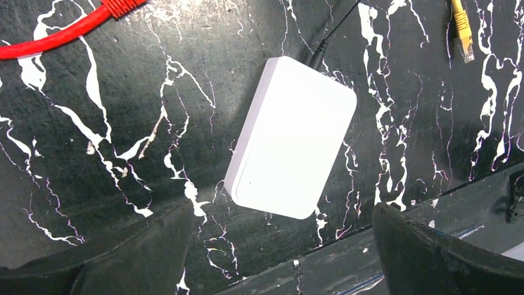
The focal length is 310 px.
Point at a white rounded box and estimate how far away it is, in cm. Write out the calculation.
Position in the image: (292, 137)
Opposite edges: (265, 211), (316, 71)
Span in the image = sqrt((316 - 265)^2 + (211 - 71)^2) = 149 px
True span: about 10.3 cm
Distance from the camera = focal length * true span / span in the image = 310 * 10.3 / 149 = 21.4 cm
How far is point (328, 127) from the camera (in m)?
0.220
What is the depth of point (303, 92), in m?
0.205
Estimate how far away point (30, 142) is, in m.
0.170
